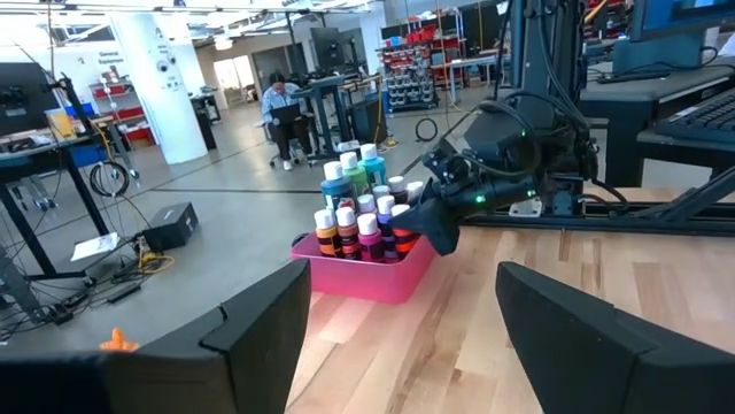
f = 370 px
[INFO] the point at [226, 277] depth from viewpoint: 2.41 m
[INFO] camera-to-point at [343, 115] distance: 4.47 m
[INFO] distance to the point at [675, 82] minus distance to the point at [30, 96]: -1.59 m
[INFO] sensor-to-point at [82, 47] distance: 4.95 m
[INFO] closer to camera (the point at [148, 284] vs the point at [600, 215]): the point at [600, 215]
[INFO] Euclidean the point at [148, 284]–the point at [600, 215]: 2.74 m
